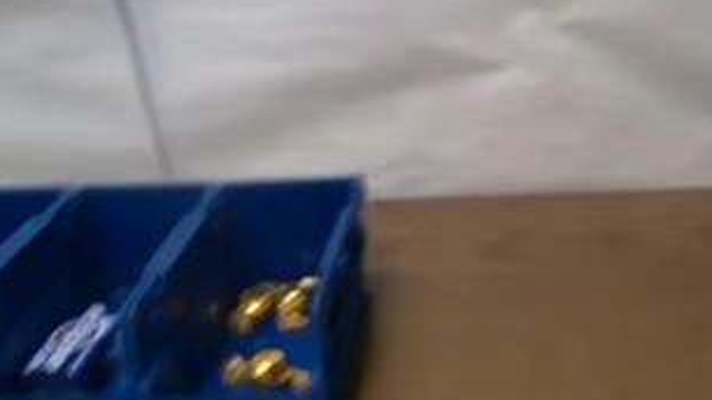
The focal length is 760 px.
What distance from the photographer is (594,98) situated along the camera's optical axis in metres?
0.554

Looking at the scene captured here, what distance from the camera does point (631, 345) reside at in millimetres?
437

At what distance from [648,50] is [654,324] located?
0.671ft

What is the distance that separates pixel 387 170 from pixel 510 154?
3.86 inches

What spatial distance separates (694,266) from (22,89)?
20.63 inches

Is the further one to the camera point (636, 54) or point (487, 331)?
point (636, 54)

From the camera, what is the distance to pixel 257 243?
1.679 ft

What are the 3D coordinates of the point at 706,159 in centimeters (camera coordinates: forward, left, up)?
(57.1, -27.6, 3.3)

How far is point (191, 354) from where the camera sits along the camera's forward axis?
1.422ft

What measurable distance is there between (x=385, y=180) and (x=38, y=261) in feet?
0.847

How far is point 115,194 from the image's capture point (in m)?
0.516

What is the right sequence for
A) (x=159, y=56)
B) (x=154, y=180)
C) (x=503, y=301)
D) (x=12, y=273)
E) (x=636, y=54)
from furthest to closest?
(x=154, y=180) → (x=159, y=56) → (x=636, y=54) → (x=503, y=301) → (x=12, y=273)

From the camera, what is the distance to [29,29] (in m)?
0.608

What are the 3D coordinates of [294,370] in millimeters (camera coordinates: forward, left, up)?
(444, 34, -99)

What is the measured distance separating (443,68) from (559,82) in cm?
8.6

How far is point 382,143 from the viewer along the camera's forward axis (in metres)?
0.596

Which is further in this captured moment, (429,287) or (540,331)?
(429,287)

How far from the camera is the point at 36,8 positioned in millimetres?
598

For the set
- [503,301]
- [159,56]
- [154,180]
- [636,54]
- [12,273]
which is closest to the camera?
[12,273]

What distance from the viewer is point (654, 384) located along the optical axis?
40.4 cm

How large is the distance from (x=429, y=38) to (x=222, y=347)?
0.257 m

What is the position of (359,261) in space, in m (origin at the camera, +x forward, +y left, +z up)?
(0.462, -0.004, -0.037)

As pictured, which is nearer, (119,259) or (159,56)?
(119,259)
